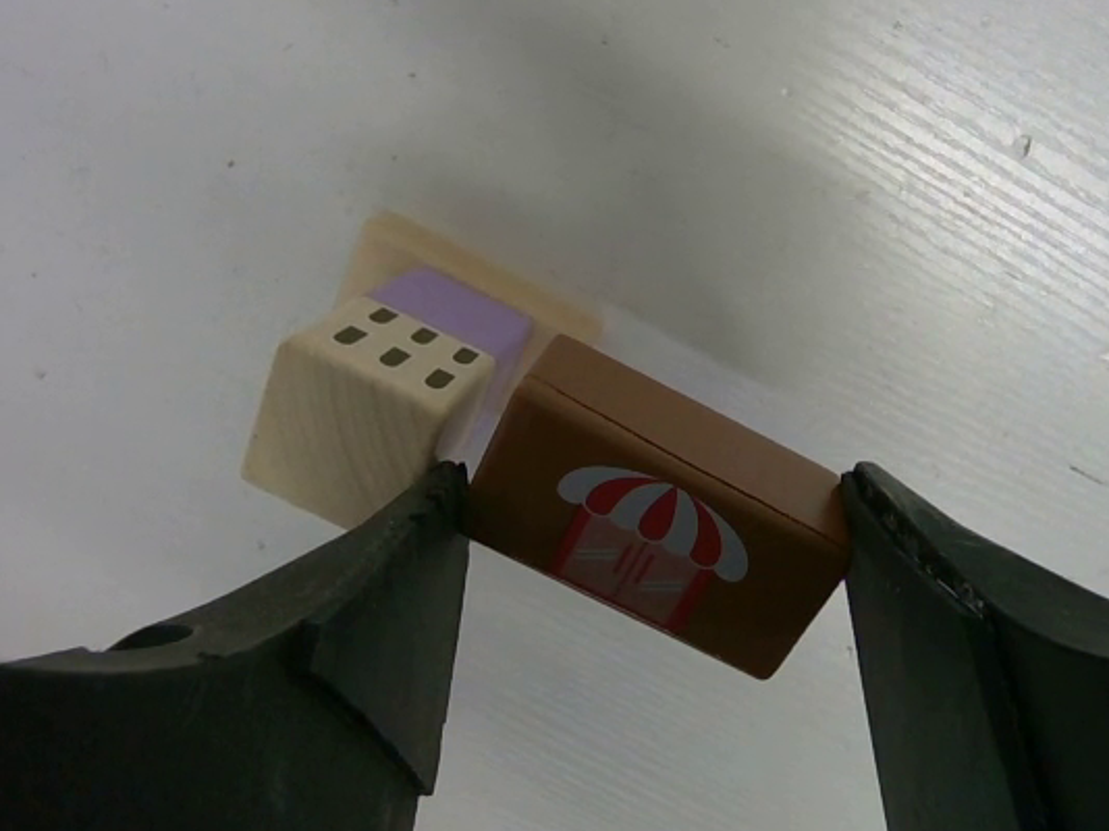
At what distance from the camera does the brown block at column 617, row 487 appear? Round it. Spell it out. five inches
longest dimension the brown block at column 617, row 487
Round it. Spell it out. two inches
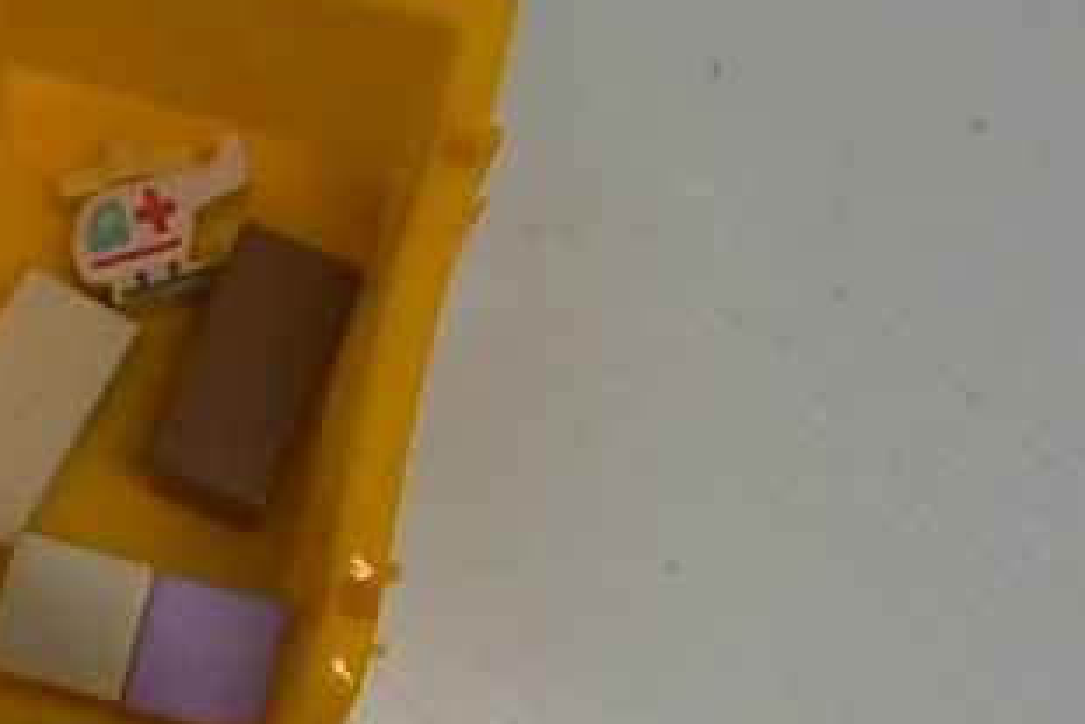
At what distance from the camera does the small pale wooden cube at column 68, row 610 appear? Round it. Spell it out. eleven inches
